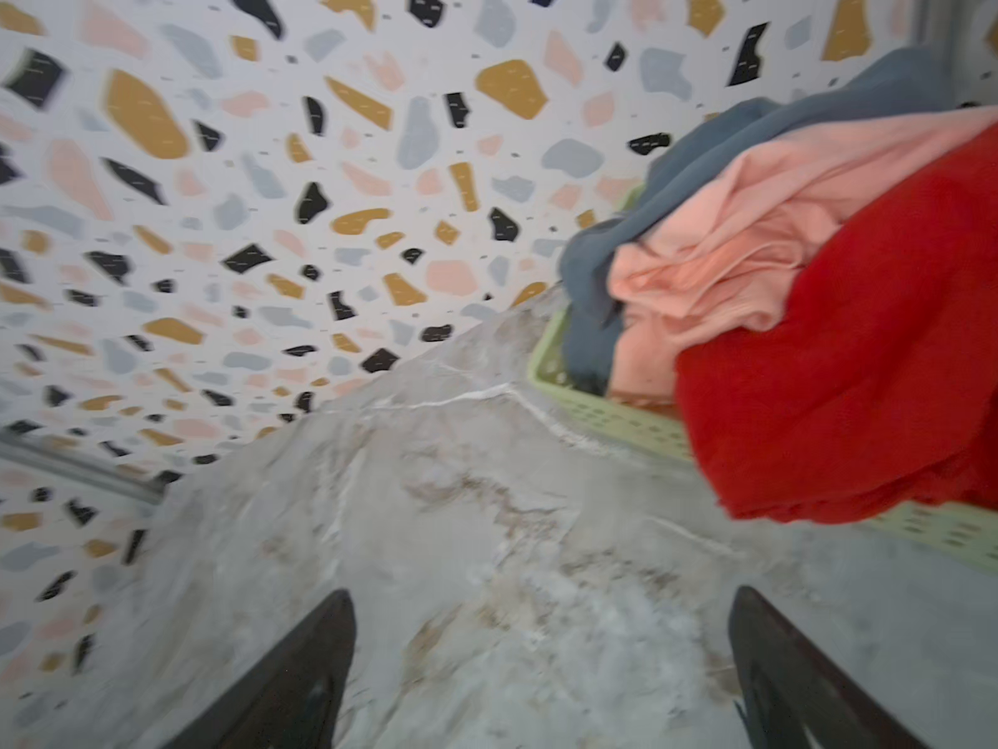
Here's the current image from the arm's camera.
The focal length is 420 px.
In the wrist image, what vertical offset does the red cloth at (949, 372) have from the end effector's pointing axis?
0.015 m up.
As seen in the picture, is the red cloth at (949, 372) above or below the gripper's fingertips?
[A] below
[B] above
B
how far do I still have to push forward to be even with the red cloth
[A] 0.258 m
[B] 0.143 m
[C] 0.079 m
C
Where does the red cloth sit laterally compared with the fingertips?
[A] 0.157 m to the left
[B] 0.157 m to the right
B
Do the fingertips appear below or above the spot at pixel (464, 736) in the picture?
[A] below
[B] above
B
